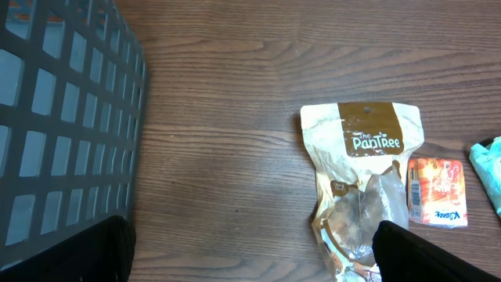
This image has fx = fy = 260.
Input: If the Pantree pouch near (362, 136) were moved to the opposite side of the gripper, would it then be to the right of the gripper from the camera's view?
Output: No
Input: If a hook dragged the packet near (437, 194) horizontally until it reached the nearer side edge of the picture, would it move right or left?
Output: Right
Input: To get farther from the packet near (437, 194), which way should the gripper slide sideways in the camera's view, right or left?
Output: Left
